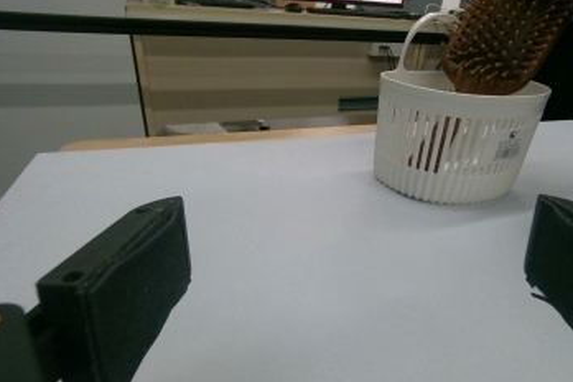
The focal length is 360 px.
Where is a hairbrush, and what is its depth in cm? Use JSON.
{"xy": [512, 23], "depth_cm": 29.8}
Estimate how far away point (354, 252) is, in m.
0.254
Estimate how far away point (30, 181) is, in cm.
31.5
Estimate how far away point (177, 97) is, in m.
1.351
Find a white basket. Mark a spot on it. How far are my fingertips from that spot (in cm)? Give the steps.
Where the fingertips would meet: pixel (348, 211), depth ≈ 11.4 cm
White basket: pixel (455, 137), depth ≈ 29.2 cm
Ahead = object depth − fingertip depth = 29.2 − 11.4 = 17.8 cm
Right of the fingertips ≈ 10.2 cm
Down from the fingertips ≈ -4.9 cm
Straight-line distance = √(ahead² + right² + down²) = √(17.8² + 10.2² + (-4.9)²) = 21.1 cm
